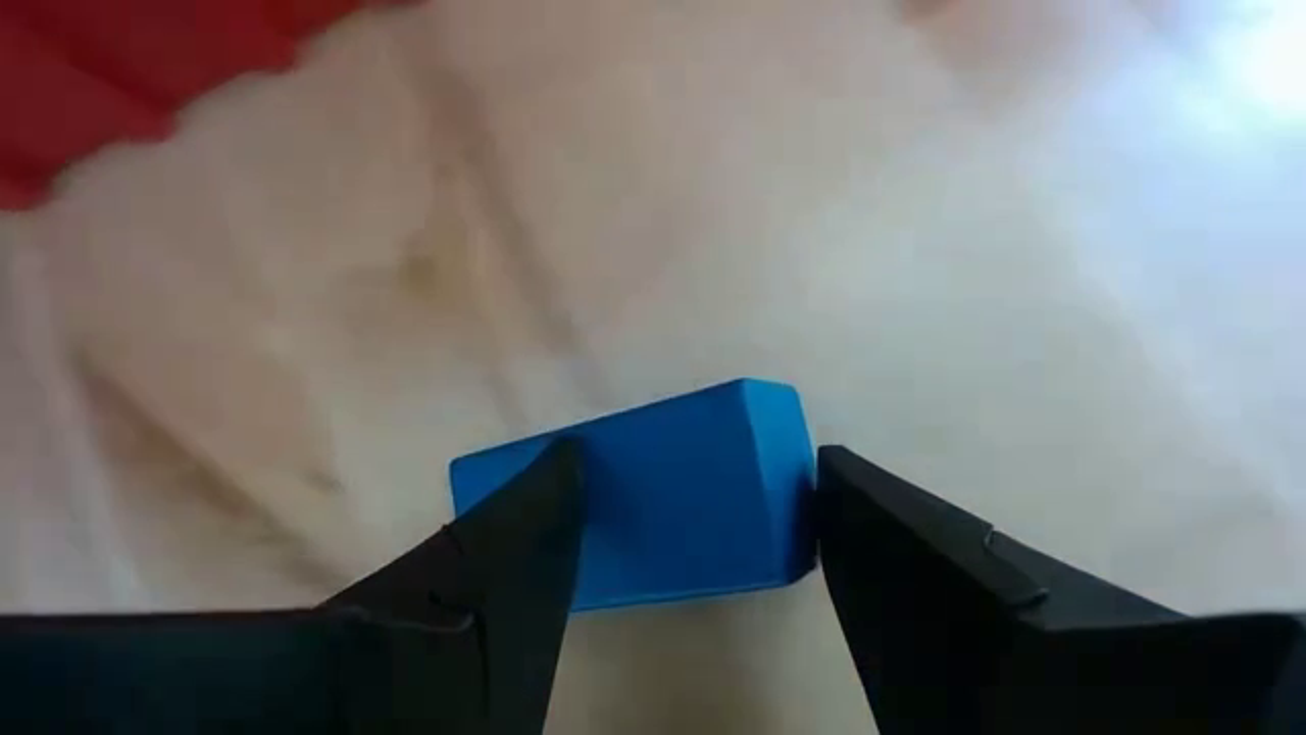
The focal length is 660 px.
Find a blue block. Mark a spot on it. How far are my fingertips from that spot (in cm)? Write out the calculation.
Where the fingertips would meet: pixel (715, 482), depth ~ 10.9 cm
Blue block: pixel (700, 470), depth ~ 9.4 cm
Forward = object depth - fingertip depth = 9.4 - 10.9 = -1.5 cm
Right of the fingertips ~ -0.4 cm
Down from the fingertips ~ -0.4 cm
Straight-line distance = sqrt(forward**2 + right**2 + down**2) = sqrt((-1.5)**2 + (-0.4)**2 + (-0.4)**2) = 1.6 cm
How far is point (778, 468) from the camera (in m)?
0.094
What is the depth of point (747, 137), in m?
0.115
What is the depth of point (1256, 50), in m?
0.109
